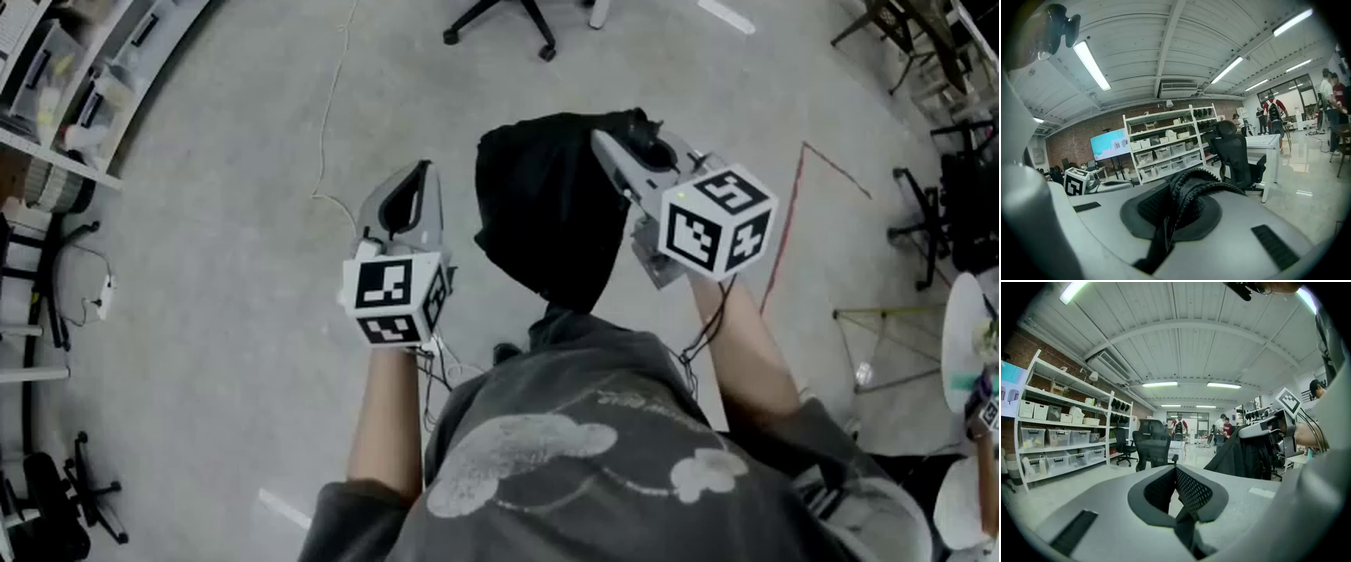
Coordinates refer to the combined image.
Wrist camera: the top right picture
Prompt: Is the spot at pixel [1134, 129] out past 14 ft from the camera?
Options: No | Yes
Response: No

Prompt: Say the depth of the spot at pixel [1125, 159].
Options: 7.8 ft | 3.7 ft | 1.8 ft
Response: 7.8 ft

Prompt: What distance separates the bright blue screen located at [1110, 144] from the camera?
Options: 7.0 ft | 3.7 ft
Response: 7.0 ft

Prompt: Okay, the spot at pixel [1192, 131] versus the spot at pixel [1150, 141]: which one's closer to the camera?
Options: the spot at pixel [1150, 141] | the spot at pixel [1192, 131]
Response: the spot at pixel [1150, 141]

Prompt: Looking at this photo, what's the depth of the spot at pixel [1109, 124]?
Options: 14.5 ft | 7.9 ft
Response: 7.9 ft

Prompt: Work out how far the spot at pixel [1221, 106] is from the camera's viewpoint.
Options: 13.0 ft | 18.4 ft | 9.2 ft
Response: 13.0 ft

